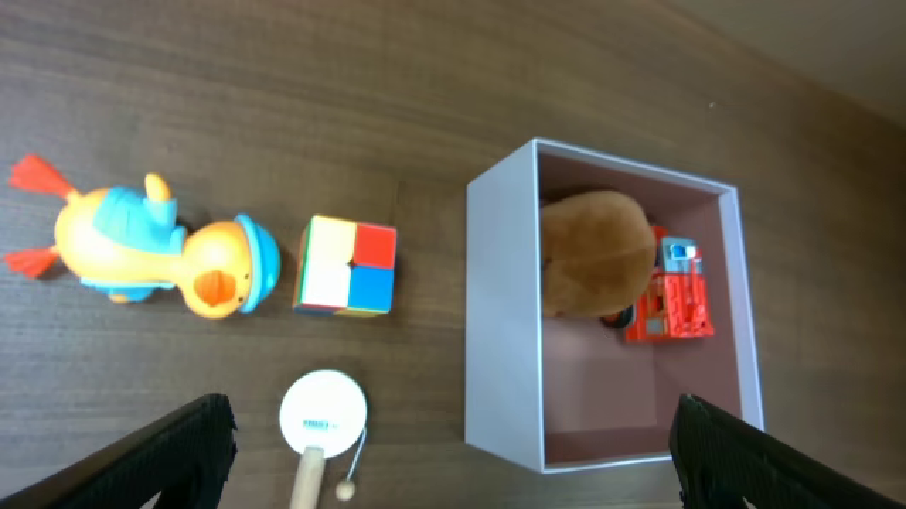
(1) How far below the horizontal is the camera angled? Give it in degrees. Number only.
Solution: 63
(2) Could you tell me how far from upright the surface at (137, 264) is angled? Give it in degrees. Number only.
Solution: 52
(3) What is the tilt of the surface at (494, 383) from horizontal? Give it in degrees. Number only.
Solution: 89
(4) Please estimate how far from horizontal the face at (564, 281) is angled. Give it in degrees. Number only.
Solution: 47
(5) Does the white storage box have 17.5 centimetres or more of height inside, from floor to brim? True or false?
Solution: False
